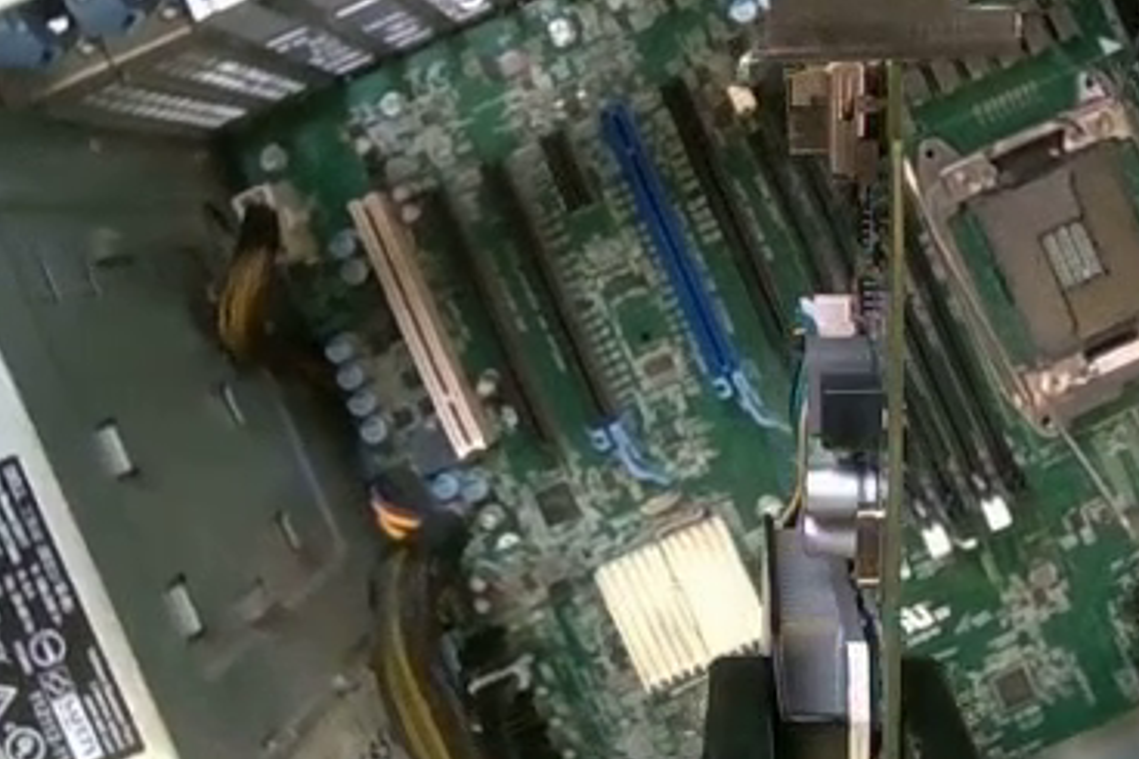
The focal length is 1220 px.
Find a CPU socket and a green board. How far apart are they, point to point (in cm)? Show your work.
CPU socket: at (1060, 227), depth: about 38.7 cm
Green board: at (1038, 614), depth: about 38.4 cm
Difference across the image: about 12.2 cm
Depth difference = 38.7 - 38.4 = 0.3 cm
Distance = sqrt(difference across the image^2 + depth difference^2) = sqrt(12.2^2 + 0.3^2) = 12.2 cm
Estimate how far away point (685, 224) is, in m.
0.387
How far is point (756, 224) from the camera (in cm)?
38.7
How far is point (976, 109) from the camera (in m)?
0.388
